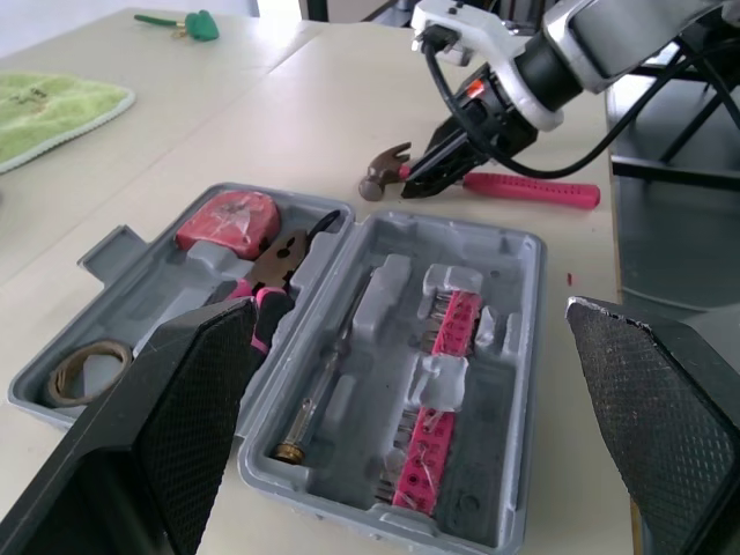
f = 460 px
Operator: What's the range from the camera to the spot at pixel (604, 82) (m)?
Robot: Around 0.269 m.
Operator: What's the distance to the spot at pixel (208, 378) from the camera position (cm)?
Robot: Around 7.3 cm.
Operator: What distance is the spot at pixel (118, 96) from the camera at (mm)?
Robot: Around 490 mm.
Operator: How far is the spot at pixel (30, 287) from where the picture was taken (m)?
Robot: Around 0.291 m.
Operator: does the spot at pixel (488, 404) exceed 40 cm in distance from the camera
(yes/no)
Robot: No.
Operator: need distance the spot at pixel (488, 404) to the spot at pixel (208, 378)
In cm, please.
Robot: Around 17.4 cm.
